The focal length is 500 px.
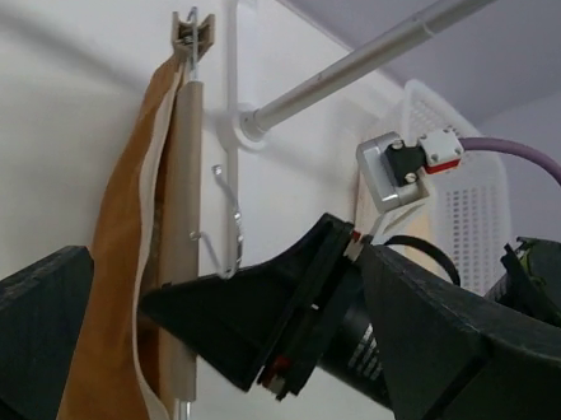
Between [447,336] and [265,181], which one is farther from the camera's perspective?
[265,181]

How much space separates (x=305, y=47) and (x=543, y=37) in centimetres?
34.6

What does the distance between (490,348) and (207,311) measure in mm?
207

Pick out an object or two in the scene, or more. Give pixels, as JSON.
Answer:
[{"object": "hanger", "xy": [181, 208]}, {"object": "underwear", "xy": [108, 373]}, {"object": "wire hook", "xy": [238, 241]}]

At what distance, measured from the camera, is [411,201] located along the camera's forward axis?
27.9cm

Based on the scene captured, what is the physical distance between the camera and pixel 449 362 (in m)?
0.093

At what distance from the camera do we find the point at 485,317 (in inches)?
3.64

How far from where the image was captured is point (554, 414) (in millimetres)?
63

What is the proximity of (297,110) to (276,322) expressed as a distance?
29.4cm

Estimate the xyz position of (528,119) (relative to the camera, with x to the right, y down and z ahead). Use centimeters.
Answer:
(42.3, -15.6, 87.5)

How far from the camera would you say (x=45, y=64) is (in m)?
0.436

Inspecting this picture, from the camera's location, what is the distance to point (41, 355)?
0.112 metres

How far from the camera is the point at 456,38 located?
76.4cm

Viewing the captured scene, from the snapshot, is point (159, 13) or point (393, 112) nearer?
point (159, 13)

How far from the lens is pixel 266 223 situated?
575 mm

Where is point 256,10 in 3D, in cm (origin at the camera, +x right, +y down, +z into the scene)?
(-3.1, -25.1, 62.1)

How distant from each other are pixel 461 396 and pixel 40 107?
17.00 inches

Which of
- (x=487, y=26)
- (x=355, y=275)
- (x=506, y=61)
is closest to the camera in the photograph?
(x=355, y=275)
